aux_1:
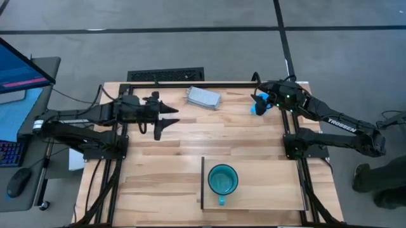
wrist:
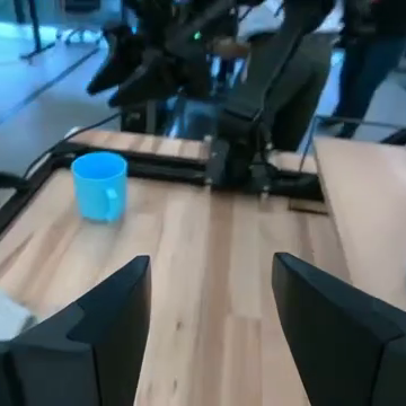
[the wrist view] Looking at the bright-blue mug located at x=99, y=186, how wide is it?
The bright-blue mug located at x=99, y=186: about 7.8 cm.
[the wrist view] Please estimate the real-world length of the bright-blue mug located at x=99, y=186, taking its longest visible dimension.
11.6 cm end to end.
